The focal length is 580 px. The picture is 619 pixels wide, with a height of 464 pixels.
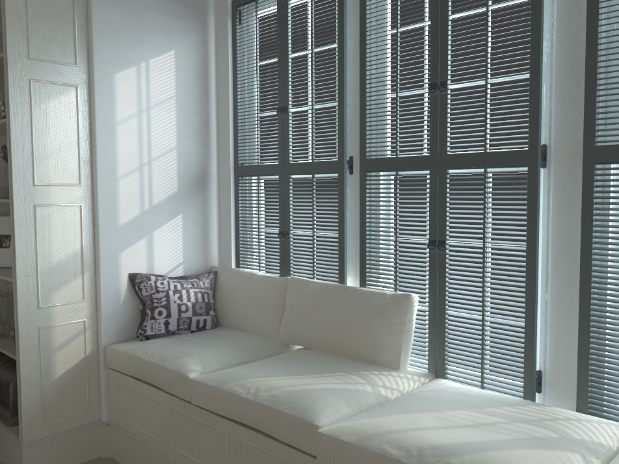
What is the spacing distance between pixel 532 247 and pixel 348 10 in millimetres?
1472

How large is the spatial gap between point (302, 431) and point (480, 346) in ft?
2.77

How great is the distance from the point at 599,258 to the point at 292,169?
1579mm

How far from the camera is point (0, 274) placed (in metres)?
3.11

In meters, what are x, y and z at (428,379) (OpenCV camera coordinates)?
(0.51, 0.64, 2.50)

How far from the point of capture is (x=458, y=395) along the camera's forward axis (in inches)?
86.7

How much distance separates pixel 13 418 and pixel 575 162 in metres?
2.96

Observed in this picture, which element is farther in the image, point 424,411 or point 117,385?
point 117,385

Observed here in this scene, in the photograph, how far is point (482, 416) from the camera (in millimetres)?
1988

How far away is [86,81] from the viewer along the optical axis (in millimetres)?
2972

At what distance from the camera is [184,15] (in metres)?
3.34

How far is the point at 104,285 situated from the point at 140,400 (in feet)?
2.10

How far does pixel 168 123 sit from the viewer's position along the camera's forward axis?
130 inches

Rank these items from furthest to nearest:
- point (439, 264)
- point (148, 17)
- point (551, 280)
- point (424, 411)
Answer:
point (148, 17), point (439, 264), point (551, 280), point (424, 411)

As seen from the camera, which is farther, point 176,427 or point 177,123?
point 177,123

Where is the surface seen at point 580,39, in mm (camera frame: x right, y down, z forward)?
(984, -699, 2097)

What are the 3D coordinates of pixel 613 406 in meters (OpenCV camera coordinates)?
(1.08, 0.62, 2.05)

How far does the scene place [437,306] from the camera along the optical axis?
2515 millimetres

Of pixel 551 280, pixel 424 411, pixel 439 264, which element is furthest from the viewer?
pixel 439 264

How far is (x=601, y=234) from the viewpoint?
211cm

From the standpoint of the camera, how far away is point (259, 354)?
2864mm

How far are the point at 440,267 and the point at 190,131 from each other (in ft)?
5.68

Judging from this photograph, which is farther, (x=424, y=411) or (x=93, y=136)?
(x=93, y=136)
